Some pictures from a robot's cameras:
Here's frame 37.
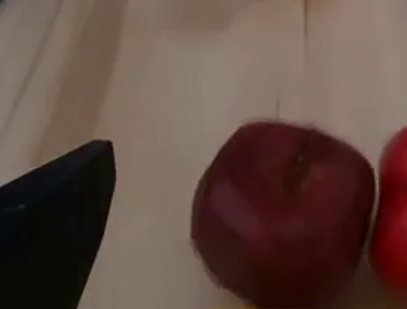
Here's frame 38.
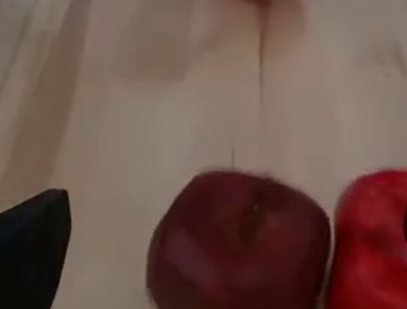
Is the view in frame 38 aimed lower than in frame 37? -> No
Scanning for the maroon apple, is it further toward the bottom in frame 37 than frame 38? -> No
